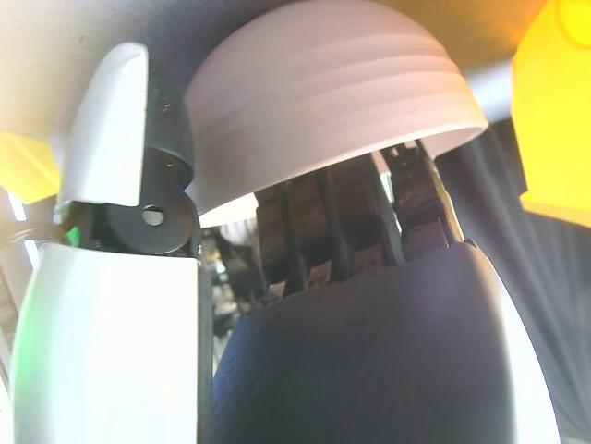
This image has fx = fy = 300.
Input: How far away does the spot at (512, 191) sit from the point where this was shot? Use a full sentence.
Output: The spot at (512, 191) sits 811 mm from the camera.
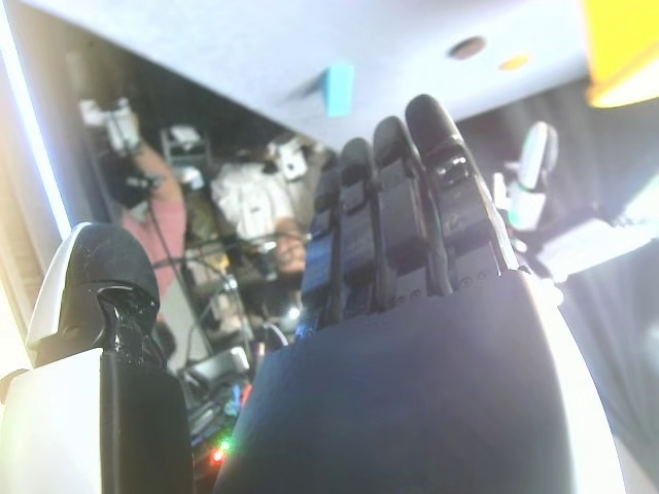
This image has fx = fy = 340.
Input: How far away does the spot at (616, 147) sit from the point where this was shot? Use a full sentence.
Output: The spot at (616, 147) sits 793 mm from the camera.
